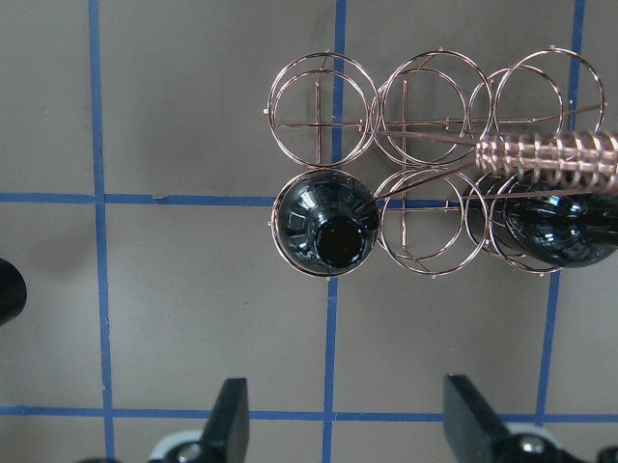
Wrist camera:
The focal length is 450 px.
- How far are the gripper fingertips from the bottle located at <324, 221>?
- 83 mm
